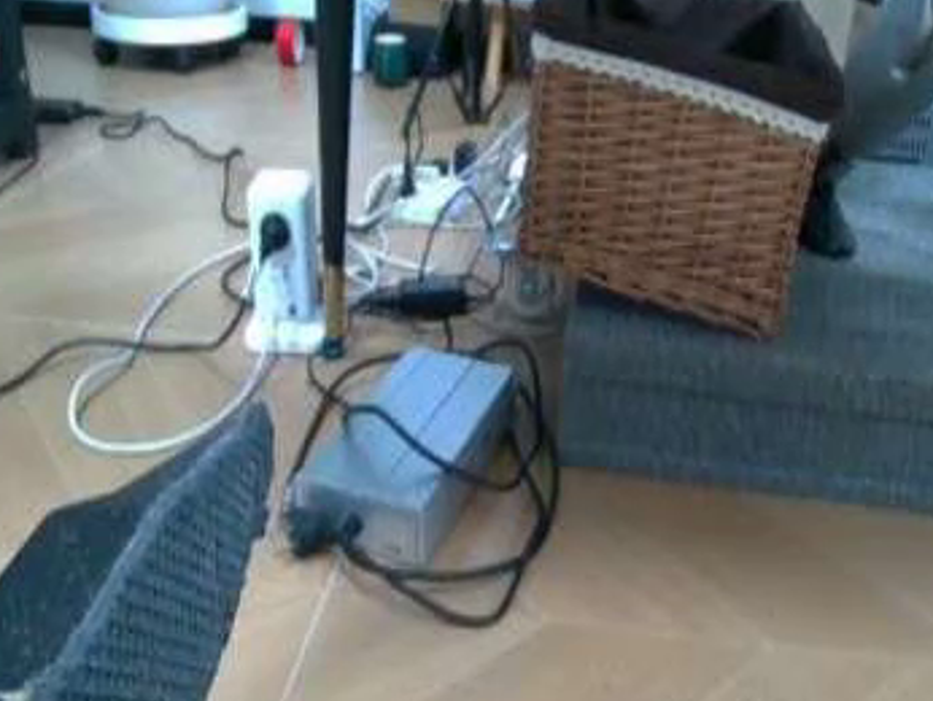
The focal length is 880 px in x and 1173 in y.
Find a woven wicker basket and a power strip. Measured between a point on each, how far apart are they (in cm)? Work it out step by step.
Woven wicker basket: at (667, 187), depth ≈ 89.6 cm
Power strip: at (451, 403), depth ≈ 92.6 cm
Gap in the image plane ≈ 27.9 cm
Depth gap = 92.6 - 89.6 = 3.0 cm
Total distance = sqrt(gap in the image plane^2 + depth gap^2) = sqrt(27.9^2 + 3.0^2) = 28.1 cm
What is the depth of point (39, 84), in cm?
205.8
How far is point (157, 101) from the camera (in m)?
2.002
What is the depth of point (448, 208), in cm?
149.5
